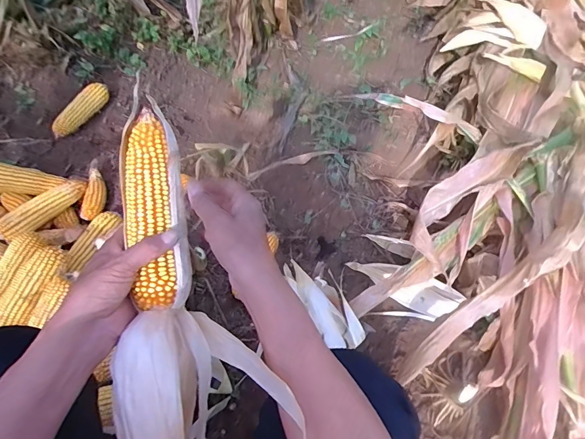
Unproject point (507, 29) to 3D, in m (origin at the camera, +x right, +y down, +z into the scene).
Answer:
(0.616, -0.546, 1.088)

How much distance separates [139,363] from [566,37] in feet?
4.22

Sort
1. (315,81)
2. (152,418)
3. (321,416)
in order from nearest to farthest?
(321,416) → (152,418) → (315,81)

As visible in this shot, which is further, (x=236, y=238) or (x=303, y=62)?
(x=303, y=62)

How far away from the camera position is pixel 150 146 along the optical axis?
15.09 inches

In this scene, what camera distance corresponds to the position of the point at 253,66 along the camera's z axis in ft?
4.32

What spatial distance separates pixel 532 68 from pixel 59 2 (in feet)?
5.50

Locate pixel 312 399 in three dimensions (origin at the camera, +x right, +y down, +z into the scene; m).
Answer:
(0.016, 0.141, 0.297)

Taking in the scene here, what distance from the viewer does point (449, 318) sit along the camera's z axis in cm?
70.8

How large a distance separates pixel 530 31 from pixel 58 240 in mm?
1335

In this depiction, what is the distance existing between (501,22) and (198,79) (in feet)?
3.12

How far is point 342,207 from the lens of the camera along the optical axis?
973 millimetres

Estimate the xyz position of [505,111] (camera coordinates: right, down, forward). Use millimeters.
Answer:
(586, -297, 1041)

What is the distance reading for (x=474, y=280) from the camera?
2.596 ft

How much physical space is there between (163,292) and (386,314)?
0.59 m

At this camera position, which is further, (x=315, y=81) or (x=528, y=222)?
(x=315, y=81)

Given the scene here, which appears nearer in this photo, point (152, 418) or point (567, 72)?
point (152, 418)

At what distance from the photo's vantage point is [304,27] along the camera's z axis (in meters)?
1.47

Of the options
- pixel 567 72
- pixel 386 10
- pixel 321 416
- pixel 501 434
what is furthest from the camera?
pixel 386 10

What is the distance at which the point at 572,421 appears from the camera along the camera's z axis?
62.0cm

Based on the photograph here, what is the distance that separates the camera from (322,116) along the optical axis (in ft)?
3.79

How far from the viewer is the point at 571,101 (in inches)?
39.58

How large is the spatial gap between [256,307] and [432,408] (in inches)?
22.40
